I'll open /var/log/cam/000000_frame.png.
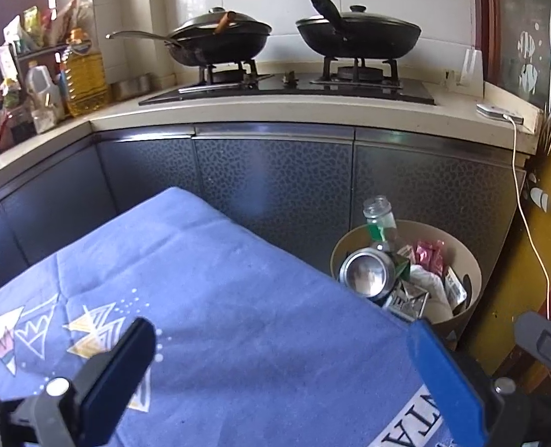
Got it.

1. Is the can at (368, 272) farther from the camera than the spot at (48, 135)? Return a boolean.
false
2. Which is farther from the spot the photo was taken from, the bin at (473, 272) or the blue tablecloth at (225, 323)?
the bin
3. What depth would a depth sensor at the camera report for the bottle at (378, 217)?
approx. 423mm
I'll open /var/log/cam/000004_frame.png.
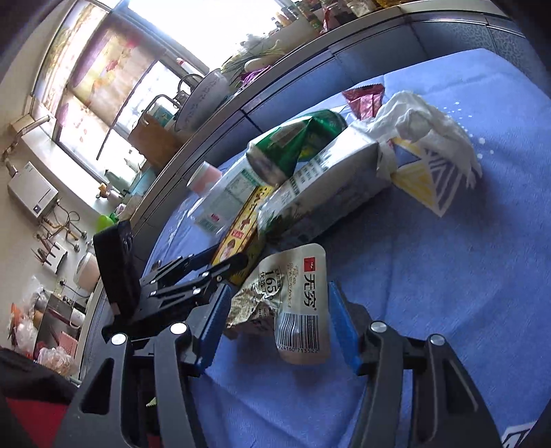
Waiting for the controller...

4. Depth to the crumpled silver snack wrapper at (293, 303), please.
approx. 135mm
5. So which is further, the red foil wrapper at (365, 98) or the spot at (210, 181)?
the spot at (210, 181)
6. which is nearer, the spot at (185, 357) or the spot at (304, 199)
the spot at (185, 357)
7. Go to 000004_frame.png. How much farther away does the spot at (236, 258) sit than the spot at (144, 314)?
approx. 69mm
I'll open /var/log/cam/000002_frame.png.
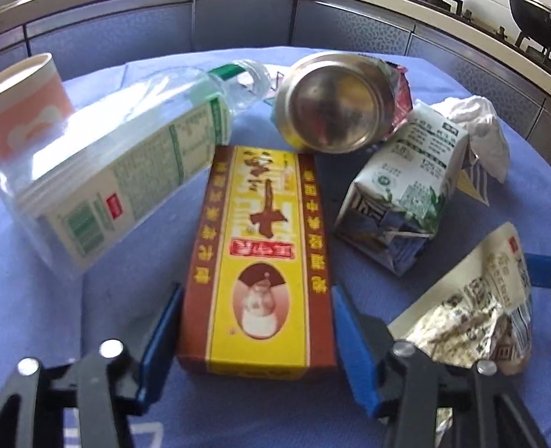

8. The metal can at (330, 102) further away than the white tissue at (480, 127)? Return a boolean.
false
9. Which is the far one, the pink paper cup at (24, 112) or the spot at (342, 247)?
the spot at (342, 247)
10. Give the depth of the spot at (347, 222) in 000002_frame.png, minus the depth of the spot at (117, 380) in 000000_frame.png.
80mm
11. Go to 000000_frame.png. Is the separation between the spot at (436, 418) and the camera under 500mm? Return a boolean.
true
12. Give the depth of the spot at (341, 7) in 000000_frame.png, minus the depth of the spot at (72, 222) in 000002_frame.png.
760mm
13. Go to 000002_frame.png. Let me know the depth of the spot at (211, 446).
approx. 92mm
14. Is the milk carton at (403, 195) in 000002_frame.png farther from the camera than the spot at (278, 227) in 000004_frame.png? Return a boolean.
false
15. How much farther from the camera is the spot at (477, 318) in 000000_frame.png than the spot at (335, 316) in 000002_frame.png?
573mm
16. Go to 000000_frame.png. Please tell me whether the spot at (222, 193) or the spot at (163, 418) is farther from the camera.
the spot at (222, 193)
